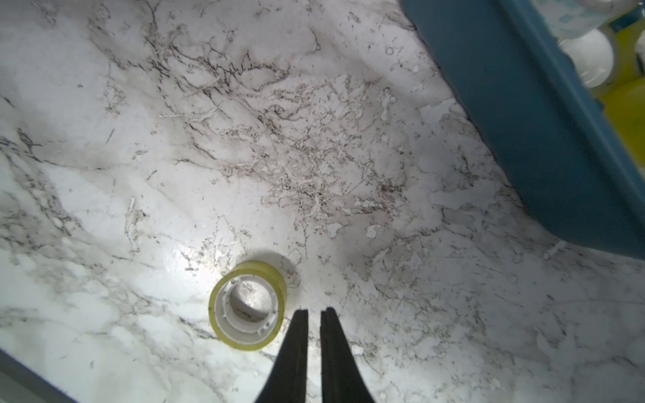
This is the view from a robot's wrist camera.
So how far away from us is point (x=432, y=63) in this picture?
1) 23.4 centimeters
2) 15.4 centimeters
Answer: 2
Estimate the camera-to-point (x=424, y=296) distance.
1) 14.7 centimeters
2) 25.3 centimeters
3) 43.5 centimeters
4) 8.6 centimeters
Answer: 1
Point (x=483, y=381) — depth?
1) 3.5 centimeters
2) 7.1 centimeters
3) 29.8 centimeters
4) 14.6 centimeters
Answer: 4
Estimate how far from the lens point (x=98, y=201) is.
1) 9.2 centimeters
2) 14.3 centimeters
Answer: 2
